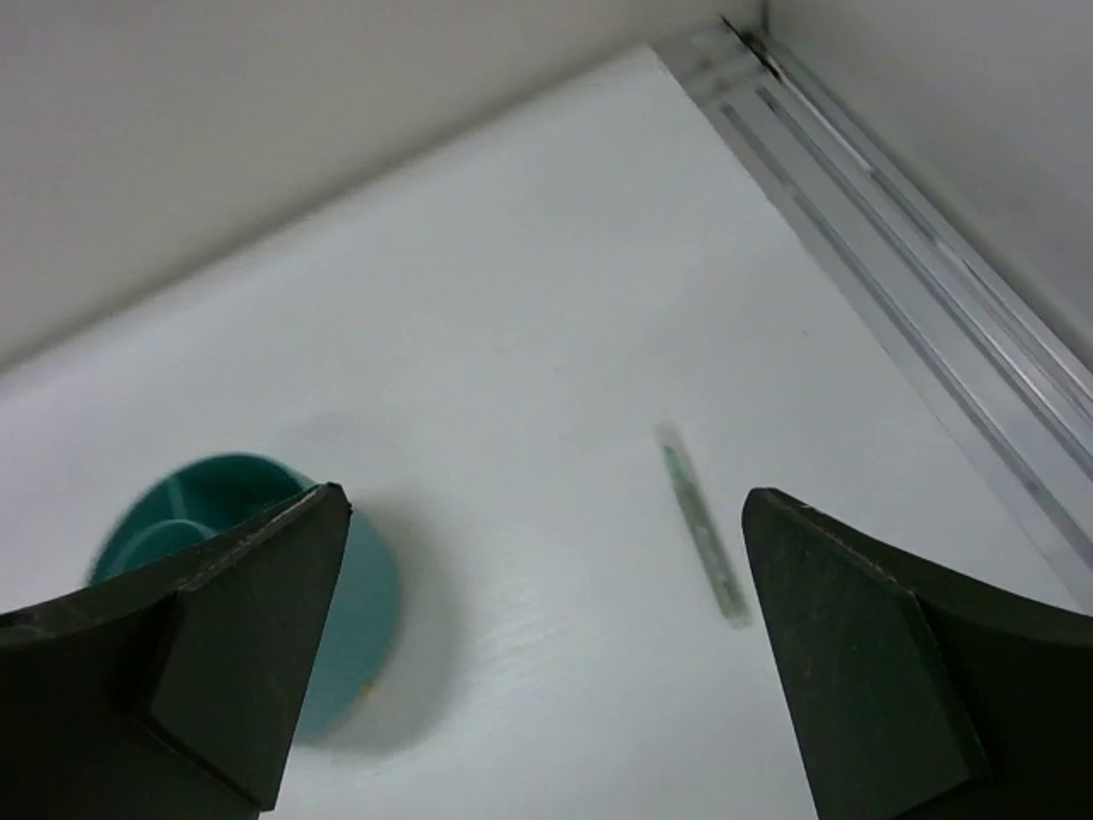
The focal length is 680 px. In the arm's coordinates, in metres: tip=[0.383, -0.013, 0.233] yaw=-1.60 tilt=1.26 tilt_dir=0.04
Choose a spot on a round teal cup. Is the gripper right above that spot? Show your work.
Round teal cup: at (214, 494)
Spot straight below the gripper: (648, 614)
Error right in the image ≈ -0.232 m
Error up in the image ≈ 0.064 m
Image right, in the arm's axes = (cos(yaw), sin(yaw)) = (cos(-1.60), sin(-1.60)) = (-0.029, -1.000)
Image up, in the arm's axes = (-sin(yaw), cos(yaw)) = (1.000, -0.029)
Move = error right × image right + error up × image up = -0.232 × (-0.029, -1.000) + 0.064 × (1.000, -0.029) = (0.071, 0.230) m
Target = tip + move = (0.383, -0.013) + (0.071, 0.230) = (0.454, 0.217) m
Distance to move = √(0.071² + 0.230²) = 0.241 m
Lined up (within 0.02 m)? 0.241 ≥ 0.02, so no
